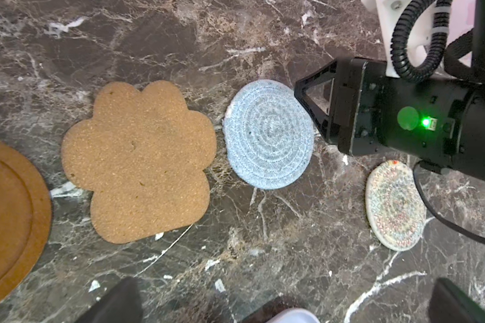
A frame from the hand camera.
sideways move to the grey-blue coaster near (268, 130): left: 1 centimetre
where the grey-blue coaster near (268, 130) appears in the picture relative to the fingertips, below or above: above
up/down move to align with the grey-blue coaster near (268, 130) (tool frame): down: 6 centimetres
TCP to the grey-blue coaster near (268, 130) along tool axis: 22 centimetres
